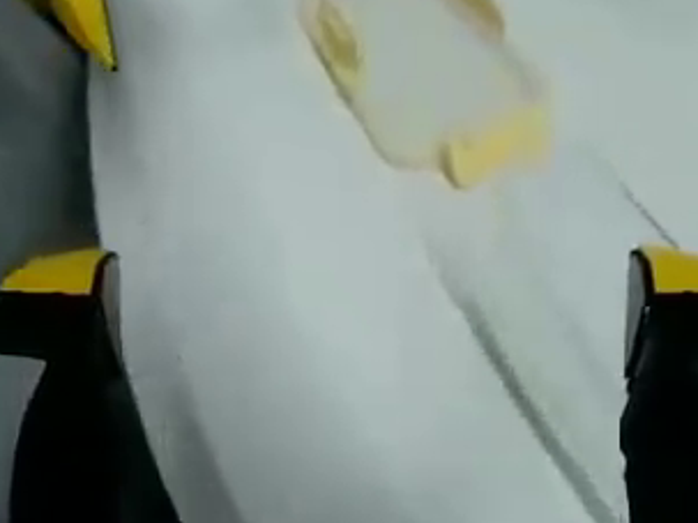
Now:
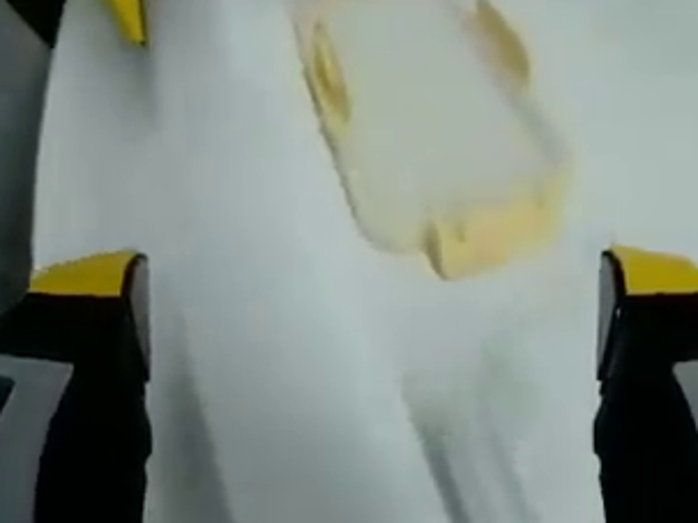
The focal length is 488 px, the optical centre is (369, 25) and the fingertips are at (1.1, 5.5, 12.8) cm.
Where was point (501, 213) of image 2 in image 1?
[499, 133]
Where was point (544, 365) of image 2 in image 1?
[555, 246]
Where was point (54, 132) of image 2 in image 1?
[96, 127]
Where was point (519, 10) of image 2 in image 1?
out of view
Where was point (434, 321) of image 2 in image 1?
[453, 219]
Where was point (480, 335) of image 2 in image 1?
[494, 227]
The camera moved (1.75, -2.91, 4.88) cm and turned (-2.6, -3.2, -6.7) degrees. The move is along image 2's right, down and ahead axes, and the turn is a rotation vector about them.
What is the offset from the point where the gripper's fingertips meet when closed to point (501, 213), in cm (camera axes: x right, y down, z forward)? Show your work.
Same point in image 1: (499, 133)
Lens distortion: too large to triangulate
Depth ≈ 20.2 cm
Right of the camera ≈ 5.9 cm
Down from the camera ≈ 8.4 cm
Offset = (right, down, depth) − fingertips = (5.9, 8.4, 20.2) − (1.1, 5.5, 12.8) = (4.8, 2.9, 7.4) cm
Between the fingers? no
